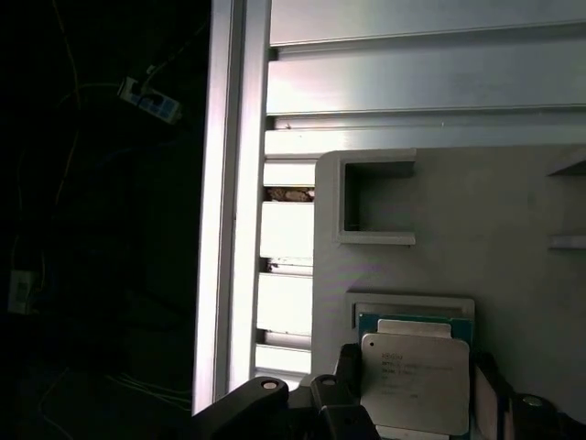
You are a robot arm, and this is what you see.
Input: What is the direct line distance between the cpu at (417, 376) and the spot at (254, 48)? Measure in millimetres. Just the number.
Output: 183
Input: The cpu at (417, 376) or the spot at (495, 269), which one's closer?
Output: cpu at (417, 376)
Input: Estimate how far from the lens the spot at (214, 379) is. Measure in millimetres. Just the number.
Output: 204
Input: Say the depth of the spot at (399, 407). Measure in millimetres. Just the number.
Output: 138
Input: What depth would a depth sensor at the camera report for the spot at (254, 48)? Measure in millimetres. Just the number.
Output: 202
